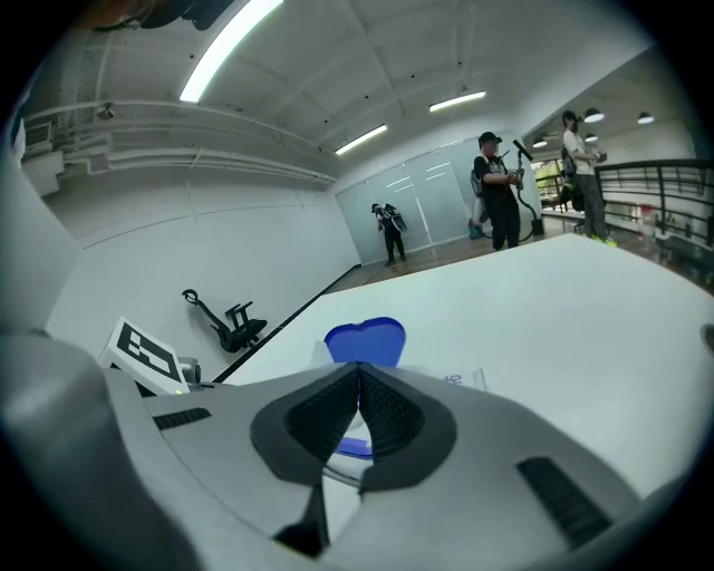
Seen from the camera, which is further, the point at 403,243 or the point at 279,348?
the point at 403,243

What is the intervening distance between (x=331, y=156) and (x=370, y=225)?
2.43 m

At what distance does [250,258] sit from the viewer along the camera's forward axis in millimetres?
2415

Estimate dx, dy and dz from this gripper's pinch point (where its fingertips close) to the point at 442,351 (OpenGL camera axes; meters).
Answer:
(0.114, -0.034, -0.088)

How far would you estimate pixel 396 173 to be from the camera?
3891 millimetres

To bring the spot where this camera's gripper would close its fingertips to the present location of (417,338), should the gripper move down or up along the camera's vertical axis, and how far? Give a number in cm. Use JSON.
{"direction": "down", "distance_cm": 3.0}

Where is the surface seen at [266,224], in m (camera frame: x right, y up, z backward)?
(-1.693, 1.084, -2.762)

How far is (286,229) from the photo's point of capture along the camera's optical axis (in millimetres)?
3167

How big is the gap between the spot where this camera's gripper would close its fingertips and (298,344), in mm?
298

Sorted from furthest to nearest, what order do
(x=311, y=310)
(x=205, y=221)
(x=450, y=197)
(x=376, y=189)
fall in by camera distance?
(x=376, y=189)
(x=450, y=197)
(x=205, y=221)
(x=311, y=310)

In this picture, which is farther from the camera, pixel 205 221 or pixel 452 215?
pixel 452 215

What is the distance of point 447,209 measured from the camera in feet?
12.29

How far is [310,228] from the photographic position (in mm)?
3784

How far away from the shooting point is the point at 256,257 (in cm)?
250.3

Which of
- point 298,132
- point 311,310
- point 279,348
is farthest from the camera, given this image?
point 298,132

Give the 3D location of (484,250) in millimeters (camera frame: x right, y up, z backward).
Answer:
(2191, 584, -2504)

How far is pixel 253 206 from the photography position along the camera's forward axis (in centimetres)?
257.4

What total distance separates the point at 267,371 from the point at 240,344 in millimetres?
1767

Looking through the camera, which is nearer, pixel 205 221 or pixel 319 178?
pixel 205 221

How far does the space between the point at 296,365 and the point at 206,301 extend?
233.8 cm

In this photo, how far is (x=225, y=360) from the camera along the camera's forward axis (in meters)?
1.72

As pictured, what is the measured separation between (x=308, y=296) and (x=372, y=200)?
10.319 ft

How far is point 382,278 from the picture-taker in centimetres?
326.2

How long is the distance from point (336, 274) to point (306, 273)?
3.319ft

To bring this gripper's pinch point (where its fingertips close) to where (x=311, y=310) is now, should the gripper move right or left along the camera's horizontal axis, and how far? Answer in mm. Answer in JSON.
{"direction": "left", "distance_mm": 148}

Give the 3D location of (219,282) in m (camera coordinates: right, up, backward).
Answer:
(-1.912, 0.016, -1.924)

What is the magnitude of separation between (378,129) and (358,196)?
6.570ft
